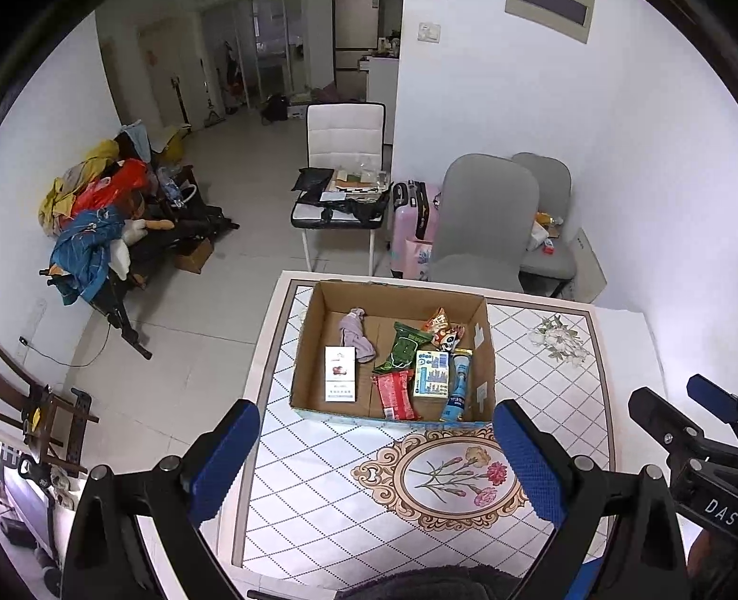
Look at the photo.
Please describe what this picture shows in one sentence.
The picture shows an indoor room viewed from above, with an open cardboard box of assorted packaged items on a covered table, chairs behind it, a pile of clothes and other belongings to the left, and black gripper parts with blue pads in the foreground.
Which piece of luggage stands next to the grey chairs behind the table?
A pink suitcase stands next to the grey chairs.
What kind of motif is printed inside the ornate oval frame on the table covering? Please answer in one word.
Floral
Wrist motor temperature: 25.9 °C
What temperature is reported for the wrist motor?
25.9 °C
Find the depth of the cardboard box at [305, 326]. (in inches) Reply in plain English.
The cardboard box at [305, 326] sits about 19.7 in away.
